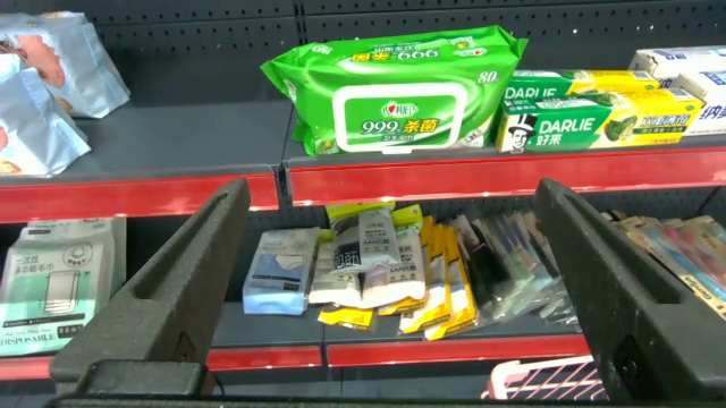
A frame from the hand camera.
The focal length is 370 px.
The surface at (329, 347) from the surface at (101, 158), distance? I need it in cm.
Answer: roughly 45.7 cm
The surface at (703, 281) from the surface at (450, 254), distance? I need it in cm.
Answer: roughly 43.5 cm
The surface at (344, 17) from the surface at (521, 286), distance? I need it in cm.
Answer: roughly 52.9 cm
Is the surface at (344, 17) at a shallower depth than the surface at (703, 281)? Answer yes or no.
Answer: yes
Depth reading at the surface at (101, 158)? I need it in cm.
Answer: roughly 40.6 cm
